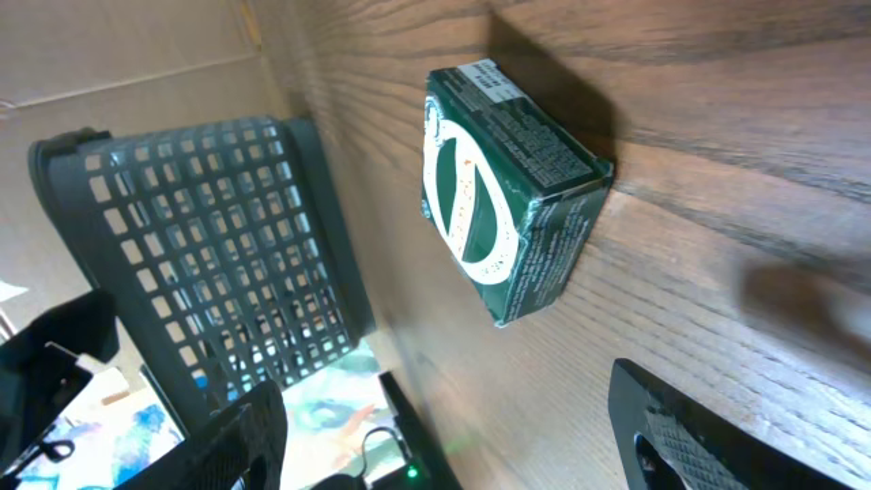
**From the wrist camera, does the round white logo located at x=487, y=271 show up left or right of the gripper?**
right

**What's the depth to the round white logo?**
around 143 mm

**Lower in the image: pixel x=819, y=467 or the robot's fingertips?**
pixel x=819, y=467

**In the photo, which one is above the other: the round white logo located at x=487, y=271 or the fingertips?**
the round white logo located at x=487, y=271

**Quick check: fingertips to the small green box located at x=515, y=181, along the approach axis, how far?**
around 36 mm

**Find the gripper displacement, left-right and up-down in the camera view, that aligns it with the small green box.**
21 mm to the right, 39 mm up

